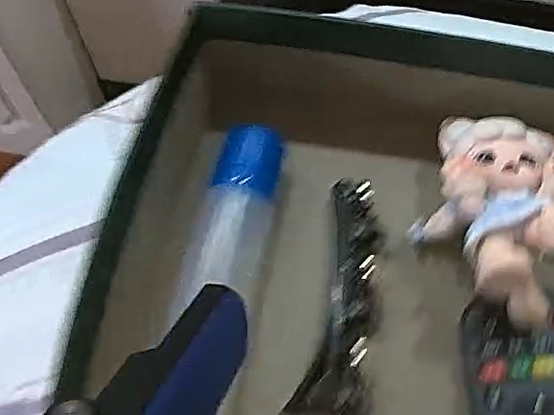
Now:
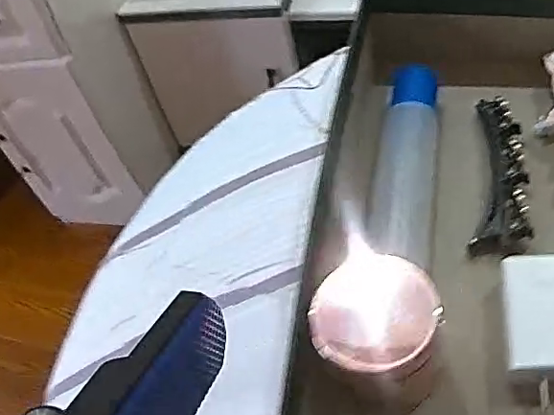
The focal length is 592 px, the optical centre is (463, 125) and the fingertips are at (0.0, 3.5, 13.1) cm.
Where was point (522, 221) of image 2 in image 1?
[357, 391]
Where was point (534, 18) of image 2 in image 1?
[436, 70]
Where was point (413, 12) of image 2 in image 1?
[268, 44]
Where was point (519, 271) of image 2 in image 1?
out of view
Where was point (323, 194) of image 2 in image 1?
[80, 332]
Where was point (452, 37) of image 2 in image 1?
[321, 76]
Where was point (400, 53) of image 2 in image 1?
[244, 91]
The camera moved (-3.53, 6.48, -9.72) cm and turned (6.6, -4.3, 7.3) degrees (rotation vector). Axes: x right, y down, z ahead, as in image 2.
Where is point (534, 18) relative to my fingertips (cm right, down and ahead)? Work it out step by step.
In image 1: (436, 70)
Lens distortion: small
With the camera's turn undone = (436, 70) rotated by (-6.6, 4.3, -7.3) degrees = (478, 139)
Disparity in y = 139 - 18 = 121 px
Pixels from centre = 139 - 125 = 14 px
Depth = (focal length * move down - pixels from centre * move ahead) / disparity = (592 * 6.48 - 14 * (-9.72)) / 121 = (3836.16 - (-136.08)) / 121 = 3972.24 / 121 = 32.8 cm
Right of the camera ≈ 4.0 cm
Down from the camera ≈ -6.1 cm
Offset = (right, down, depth) - fingertips = (4.0, -6.1, 32.8) - (0.0, 3.5, 13.1) = (4.0, -9.6, 19.7) cm
Between the fingers? no
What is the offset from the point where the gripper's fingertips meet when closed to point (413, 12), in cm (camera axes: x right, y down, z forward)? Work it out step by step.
In image 1: (268, 44)
Lens distortion: small
With the camera's turn undone = (268, 44) rotated by (-6.6, 4.3, -7.3) degrees = (313, 135)
Disparity in y = 135 - 12 = 123 px
Pixels from centre = 135 - 125 = 10 px
Depth = (focal length * move down - pixels from centre * move ahead) / disparity = (592 * 6.48 - 10 * (-9.72)) / 123 = (3836.16 - (-97.2)) / 123 = 3933.36 / 123 = 32.0 cm
Right of the camera = (x - centre x) * depth / focal length = (413 - 463) * 32.0 / 592 = -2.7 cm
Down from the camera = (y - centre y) * depth / focal length = (12 - 125) * 32.0 / 592 = -6.1 cm
Offset = (right, down, depth) - fingertips = (-2.7, -6.1, 32.0) - (0.0, 3.5, 13.1) = (-2.7, -9.6, 18.9) cm
Between the fingers? no
